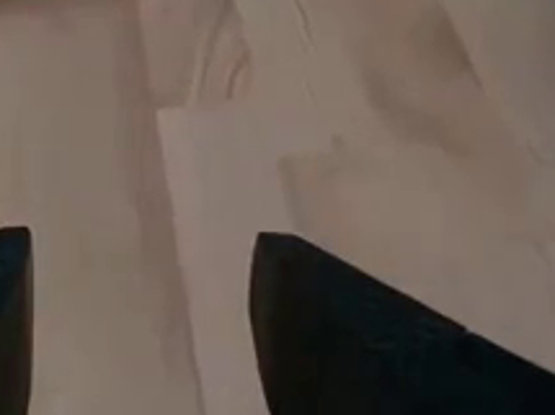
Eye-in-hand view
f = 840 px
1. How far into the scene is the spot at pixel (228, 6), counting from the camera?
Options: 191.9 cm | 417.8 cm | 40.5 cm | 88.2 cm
40.5 cm
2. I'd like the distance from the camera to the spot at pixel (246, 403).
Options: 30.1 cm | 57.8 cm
30.1 cm
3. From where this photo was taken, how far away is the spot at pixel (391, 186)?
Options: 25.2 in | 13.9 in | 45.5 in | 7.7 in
13.9 in
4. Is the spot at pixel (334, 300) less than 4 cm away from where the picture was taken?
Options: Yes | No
No
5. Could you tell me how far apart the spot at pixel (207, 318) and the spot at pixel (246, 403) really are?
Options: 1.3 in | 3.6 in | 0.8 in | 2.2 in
1.3 in
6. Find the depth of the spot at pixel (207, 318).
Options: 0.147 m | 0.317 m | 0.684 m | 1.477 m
0.317 m
